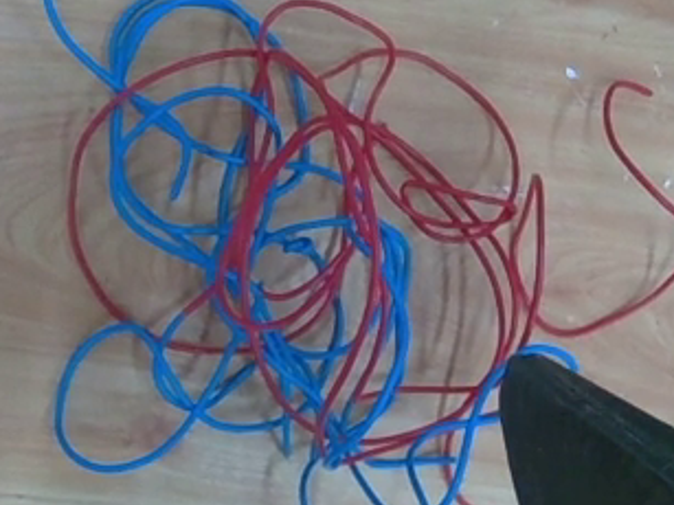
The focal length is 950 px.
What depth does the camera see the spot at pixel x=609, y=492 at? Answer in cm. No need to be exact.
Looks like 11 centimetres.
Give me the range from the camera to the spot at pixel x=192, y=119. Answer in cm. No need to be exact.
I'd say 26 centimetres.
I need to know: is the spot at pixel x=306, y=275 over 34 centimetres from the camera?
no
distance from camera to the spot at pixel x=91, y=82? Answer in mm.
Looks like 247 millimetres.
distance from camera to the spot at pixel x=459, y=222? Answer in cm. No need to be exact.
Approximately 28 centimetres.
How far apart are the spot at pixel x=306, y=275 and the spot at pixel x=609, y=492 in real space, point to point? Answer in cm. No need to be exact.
Looks like 16 centimetres.
